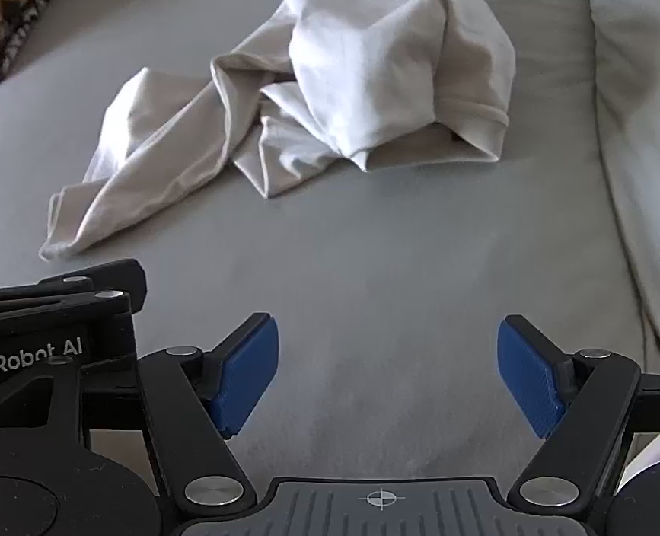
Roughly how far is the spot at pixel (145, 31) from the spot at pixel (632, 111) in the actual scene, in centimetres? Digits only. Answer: 46.7
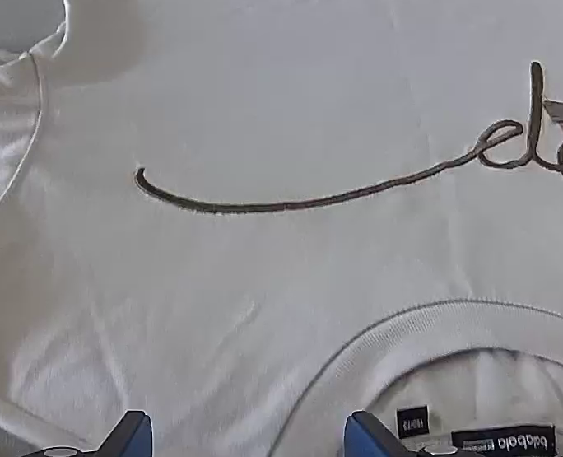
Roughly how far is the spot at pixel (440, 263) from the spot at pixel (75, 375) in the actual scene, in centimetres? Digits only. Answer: 13.9
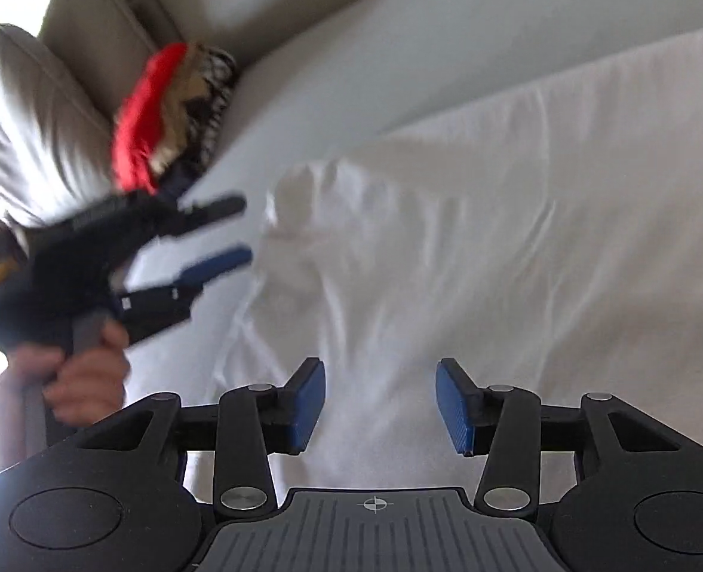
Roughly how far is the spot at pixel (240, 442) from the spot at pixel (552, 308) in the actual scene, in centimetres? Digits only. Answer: 12.2
